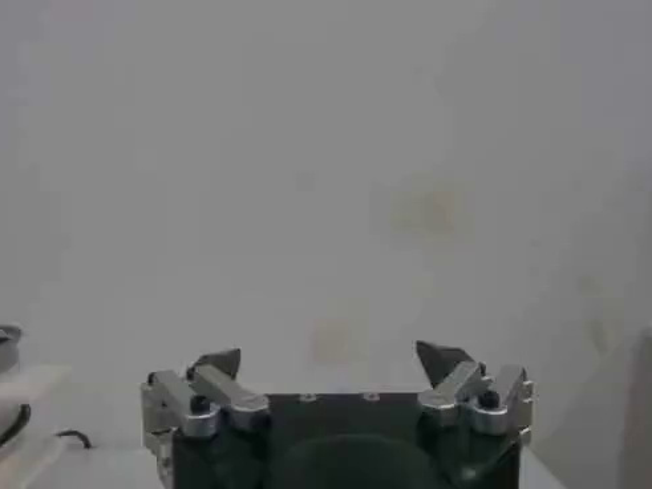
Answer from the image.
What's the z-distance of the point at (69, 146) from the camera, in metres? about 0.62 m
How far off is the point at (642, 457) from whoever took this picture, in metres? about 0.61 m
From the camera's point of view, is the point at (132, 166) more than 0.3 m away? yep
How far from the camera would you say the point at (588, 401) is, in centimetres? about 61 cm
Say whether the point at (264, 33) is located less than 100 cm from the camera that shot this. yep
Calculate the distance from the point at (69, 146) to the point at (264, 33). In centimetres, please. about 33 cm
